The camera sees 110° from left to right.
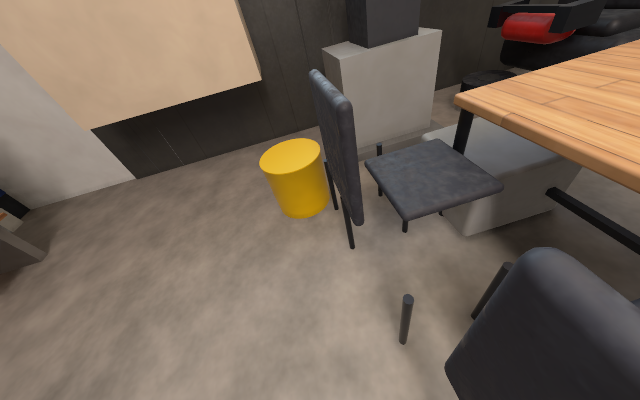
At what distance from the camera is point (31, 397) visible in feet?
3.942

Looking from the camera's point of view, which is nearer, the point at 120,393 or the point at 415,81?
the point at 120,393

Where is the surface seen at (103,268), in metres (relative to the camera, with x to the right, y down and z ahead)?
(-1.716, 0.543, 1.799)

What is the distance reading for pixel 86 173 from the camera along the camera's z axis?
268.7 cm

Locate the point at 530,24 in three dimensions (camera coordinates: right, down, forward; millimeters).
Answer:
(1557, -1298, 1679)

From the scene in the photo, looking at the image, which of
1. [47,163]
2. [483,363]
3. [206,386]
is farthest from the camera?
[47,163]

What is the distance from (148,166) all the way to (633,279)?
3.991m

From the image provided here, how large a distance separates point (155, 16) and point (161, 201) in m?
1.585

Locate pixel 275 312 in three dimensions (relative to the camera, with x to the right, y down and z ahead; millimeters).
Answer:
(-249, 628, 1268)

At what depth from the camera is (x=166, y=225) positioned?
2.036m

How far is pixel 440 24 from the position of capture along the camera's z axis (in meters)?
2.471

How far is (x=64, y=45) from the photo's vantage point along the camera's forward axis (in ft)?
4.971

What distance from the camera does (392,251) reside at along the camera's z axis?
54.97 inches

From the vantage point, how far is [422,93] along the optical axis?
1.963 metres

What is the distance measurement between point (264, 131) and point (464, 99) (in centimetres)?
226.4

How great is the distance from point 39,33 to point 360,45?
217.0cm

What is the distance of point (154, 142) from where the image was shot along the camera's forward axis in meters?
2.596

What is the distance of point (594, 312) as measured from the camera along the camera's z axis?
0.605 ft

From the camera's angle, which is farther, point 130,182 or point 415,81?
point 130,182

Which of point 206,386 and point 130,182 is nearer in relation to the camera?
point 206,386

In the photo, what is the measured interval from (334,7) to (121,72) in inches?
75.19

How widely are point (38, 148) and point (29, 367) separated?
228.6 cm

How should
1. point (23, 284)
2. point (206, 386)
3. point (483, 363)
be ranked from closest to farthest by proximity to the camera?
point (483, 363), point (206, 386), point (23, 284)
